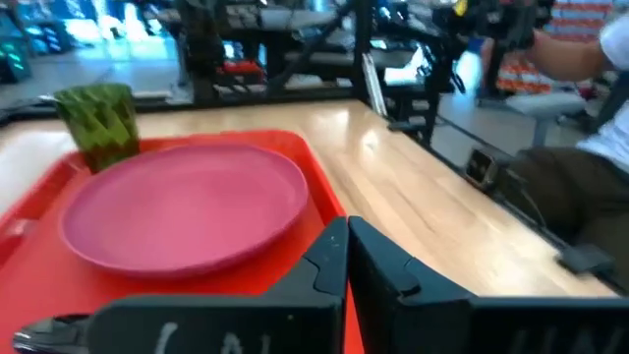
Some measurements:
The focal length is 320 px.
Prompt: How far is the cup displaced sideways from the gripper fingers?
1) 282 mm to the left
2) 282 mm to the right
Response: 1

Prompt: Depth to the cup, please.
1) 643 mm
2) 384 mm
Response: 2

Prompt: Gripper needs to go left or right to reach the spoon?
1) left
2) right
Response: 1

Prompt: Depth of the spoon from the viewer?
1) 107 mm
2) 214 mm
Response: 2

